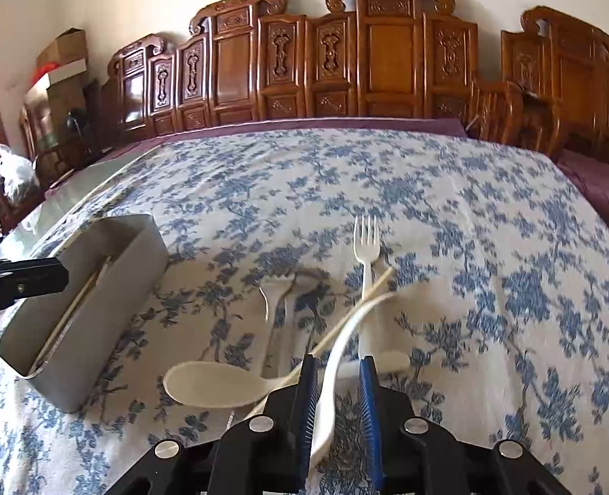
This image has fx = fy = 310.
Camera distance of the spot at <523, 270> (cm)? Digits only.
24.0

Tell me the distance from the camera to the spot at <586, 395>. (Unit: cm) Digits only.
13.0

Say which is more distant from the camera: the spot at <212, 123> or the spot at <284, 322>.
spot at <212, 123>

